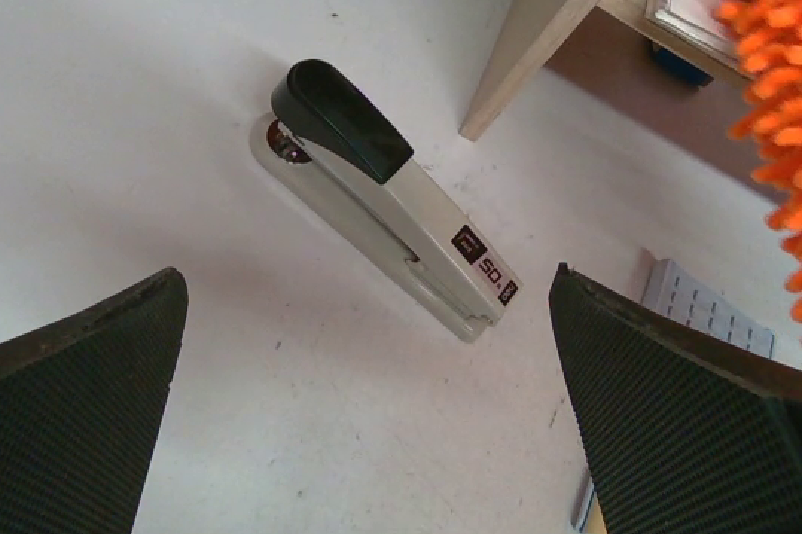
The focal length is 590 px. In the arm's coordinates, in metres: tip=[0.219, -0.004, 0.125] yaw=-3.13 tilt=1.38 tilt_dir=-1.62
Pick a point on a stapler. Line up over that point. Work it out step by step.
Stapler: at (329, 145)
Spot straight below the gripper: (277, 378)
Gap right in the picture ≈ 0.006 m
Gap up in the picture ≈ 0.090 m
Picture right, in the arm's axes = (cos(yaw), sin(yaw)) = (cos(-3.13), sin(-3.13)) = (-1.000, -0.012)
Picture up, in the arm's axes = (-sin(yaw), cos(yaw)) = (0.012, -1.000)
Move = gap right * picture right + gap up * picture up = 0.006 * (-1.000, -0.012) + 0.090 * (0.012, -1.000) = (-0.005, -0.090) m
Goal = tip + move = (0.219, -0.004) + (-0.005, -0.090) = (0.214, -0.094) m
Distance to move = sqrt((-0.005)^2 + (-0.090)^2) = 0.090 m
Already lined up (within 0.02 m)? 0.090 >= 0.02, so no
